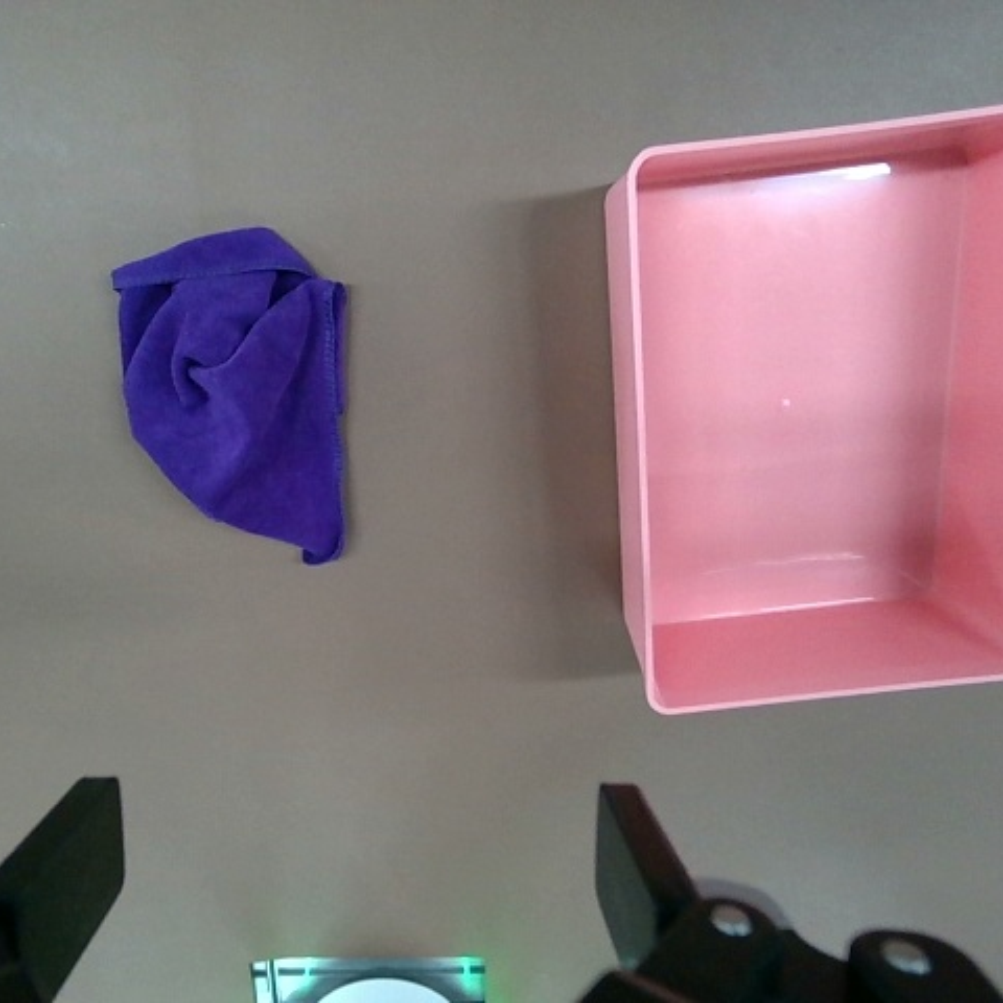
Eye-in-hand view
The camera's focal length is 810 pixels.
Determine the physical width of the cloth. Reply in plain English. The physical width of the cloth comes out to 13.8 cm.
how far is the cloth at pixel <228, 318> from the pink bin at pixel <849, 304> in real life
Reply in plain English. The segment joining the pink bin at pixel <849, 304> and the cloth at pixel <228, 318> has a length of 39.1 cm.
